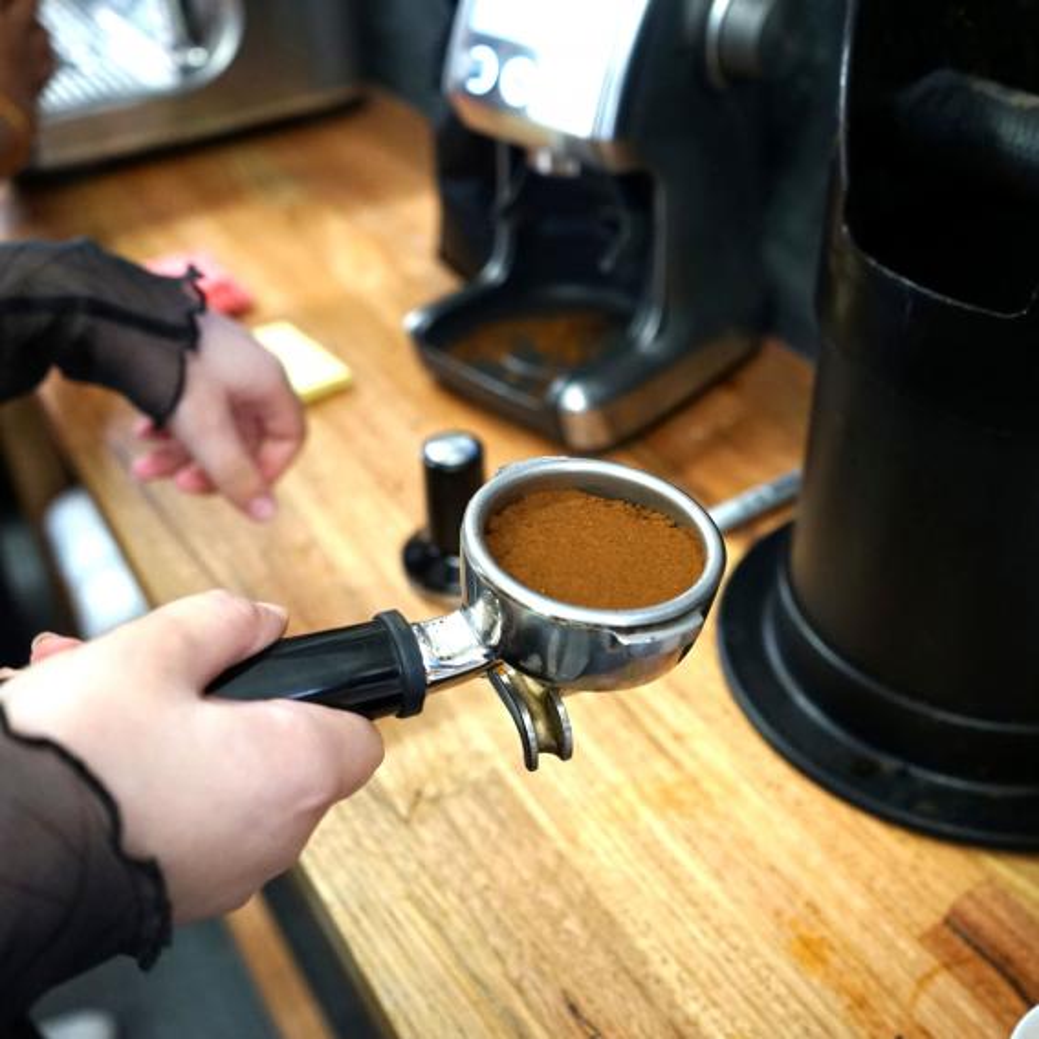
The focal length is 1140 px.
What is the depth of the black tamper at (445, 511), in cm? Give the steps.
Edge pixels: (459, 431), (427, 593)
Actual span ≈ 8.5 cm
Span in the image = √((459 − 427)² + (593 − 431)²) = 165 px
Depth = focal length × actual span ÷ span in the image = 1140 × 8.5 ÷ 165 = 58.7 cm
